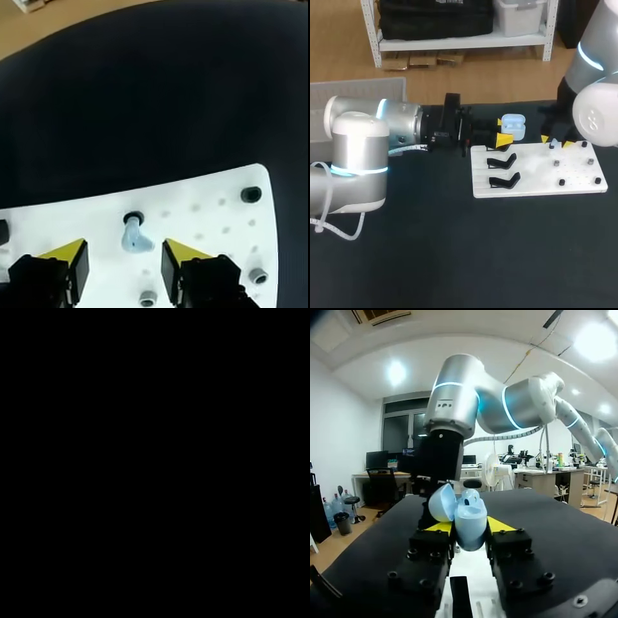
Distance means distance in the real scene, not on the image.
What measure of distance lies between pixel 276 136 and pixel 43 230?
0.652 ft

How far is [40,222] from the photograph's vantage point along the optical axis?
0.144 metres

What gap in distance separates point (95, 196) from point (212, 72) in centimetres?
13.5

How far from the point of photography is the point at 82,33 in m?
0.183

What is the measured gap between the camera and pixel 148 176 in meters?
0.149

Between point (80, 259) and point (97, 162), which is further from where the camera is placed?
point (97, 162)

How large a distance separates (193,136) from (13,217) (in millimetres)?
163

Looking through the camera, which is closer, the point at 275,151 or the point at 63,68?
the point at 275,151

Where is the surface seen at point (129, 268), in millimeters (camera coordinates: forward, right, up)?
(132, -16, -81)

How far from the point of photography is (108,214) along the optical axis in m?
0.141

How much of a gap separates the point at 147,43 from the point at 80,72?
6.6cm

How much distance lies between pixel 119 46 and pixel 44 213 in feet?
0.523

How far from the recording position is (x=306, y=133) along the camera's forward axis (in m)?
0.144

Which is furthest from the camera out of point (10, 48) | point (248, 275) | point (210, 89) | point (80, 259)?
point (10, 48)

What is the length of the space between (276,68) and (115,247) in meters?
0.201

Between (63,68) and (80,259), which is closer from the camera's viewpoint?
(80,259)

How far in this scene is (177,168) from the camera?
14.8 cm

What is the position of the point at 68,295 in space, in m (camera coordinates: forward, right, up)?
(0.067, -0.034, -0.058)

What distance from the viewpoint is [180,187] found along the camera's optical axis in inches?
5.56

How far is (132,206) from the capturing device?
0.463 ft

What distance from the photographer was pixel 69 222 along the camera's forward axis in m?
0.142

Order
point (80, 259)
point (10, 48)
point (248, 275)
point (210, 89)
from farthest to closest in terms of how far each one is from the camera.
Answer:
1. point (10, 48)
2. point (210, 89)
3. point (248, 275)
4. point (80, 259)

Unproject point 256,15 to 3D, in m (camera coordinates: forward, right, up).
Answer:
(0.171, 0.115, 0.150)
